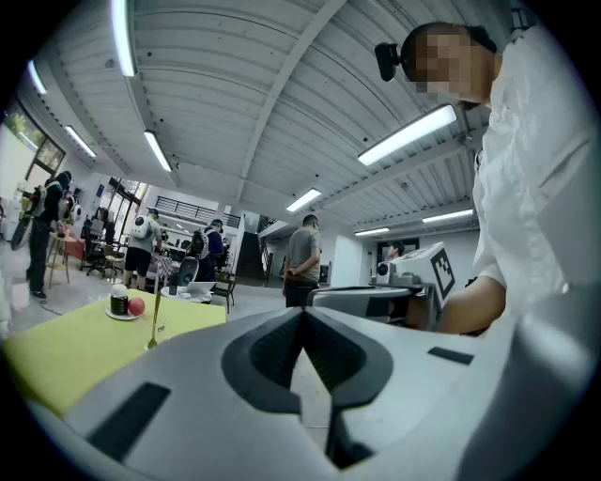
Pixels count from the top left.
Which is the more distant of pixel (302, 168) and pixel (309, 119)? Pixel (302, 168)
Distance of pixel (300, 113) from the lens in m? 1.26 meters
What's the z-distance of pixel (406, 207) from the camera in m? 2.73 meters
